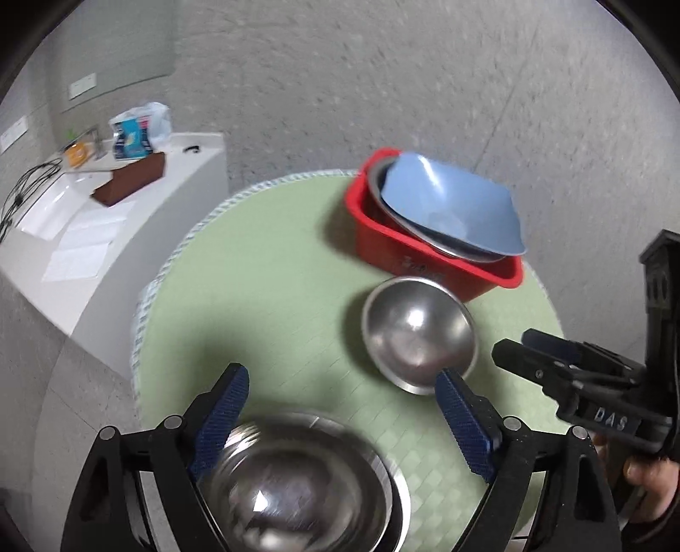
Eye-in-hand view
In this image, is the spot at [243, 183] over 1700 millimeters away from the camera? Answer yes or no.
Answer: no
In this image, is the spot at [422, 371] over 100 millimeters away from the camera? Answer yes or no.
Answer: yes
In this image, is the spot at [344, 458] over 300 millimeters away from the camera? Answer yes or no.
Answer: no
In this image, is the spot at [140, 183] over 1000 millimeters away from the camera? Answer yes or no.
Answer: no
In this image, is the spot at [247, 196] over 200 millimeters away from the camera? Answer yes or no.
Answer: yes
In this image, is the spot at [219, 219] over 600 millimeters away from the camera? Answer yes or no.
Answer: no
